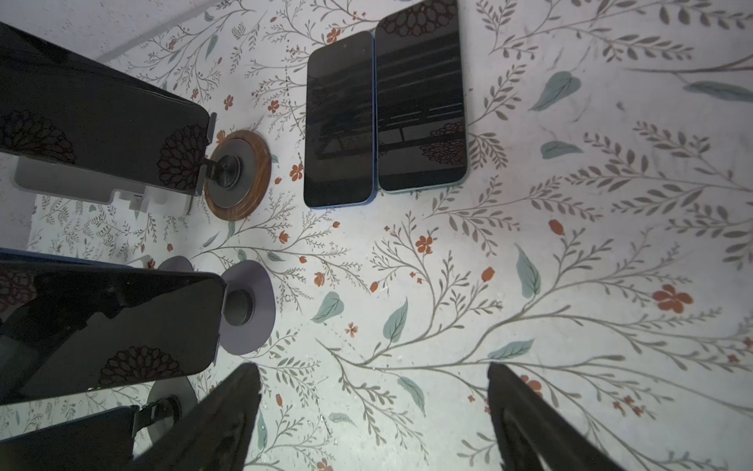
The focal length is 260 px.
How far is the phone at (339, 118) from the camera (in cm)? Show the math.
Physical span ≈ 14.8 cm
Edge pixels: (339, 39), (339, 206)
Apparent span = 206 − 39 = 167 px
Depth = focal length × physical span ÷ apparent span = 260 × 14.8 ÷ 167 = 23.0 cm
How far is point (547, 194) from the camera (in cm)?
17.2
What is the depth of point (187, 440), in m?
0.06
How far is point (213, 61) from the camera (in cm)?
33.6
